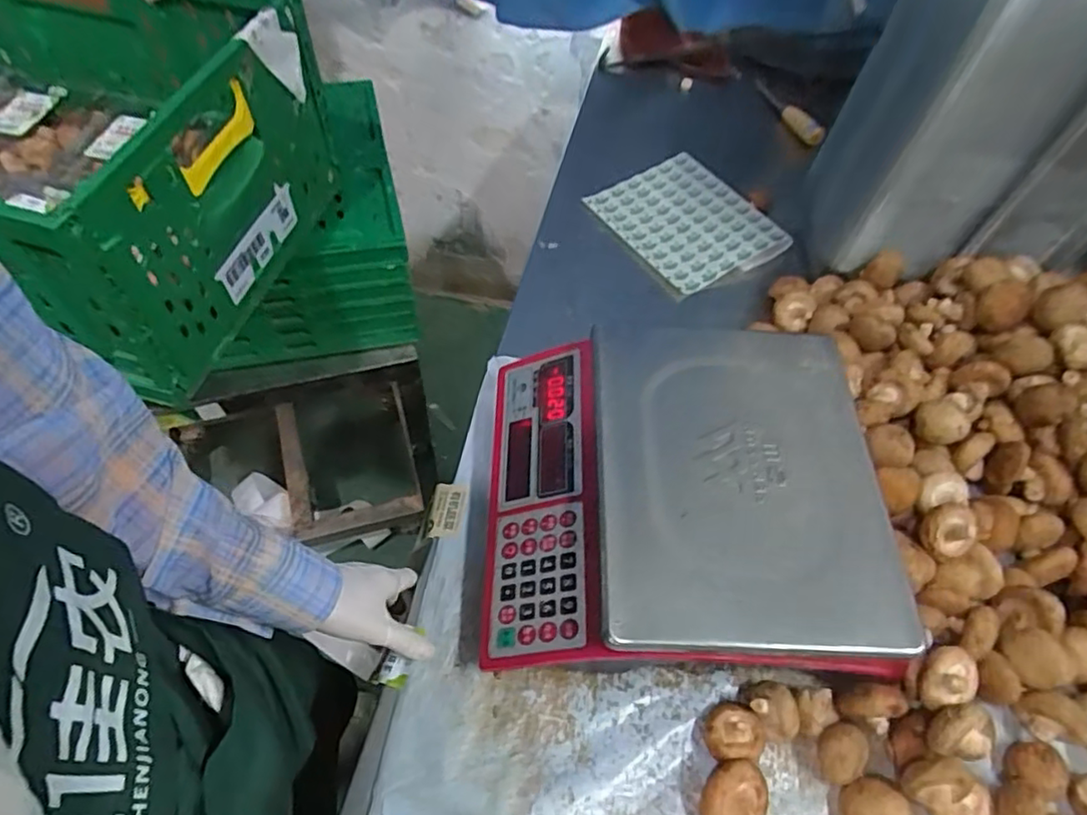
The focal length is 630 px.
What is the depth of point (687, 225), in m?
0.812
